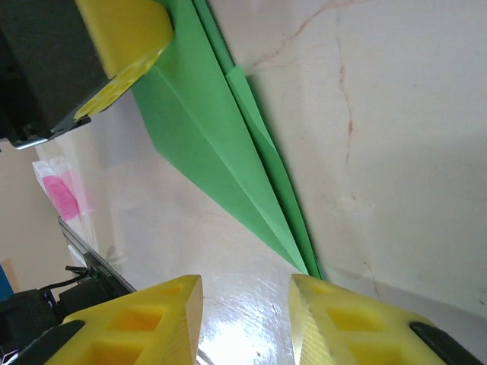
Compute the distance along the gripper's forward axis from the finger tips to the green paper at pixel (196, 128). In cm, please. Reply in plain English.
About 7.8 cm.
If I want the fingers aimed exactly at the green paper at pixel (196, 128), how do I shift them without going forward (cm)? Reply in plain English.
2.5 cm left and 2.9 cm up, then it's aligned.
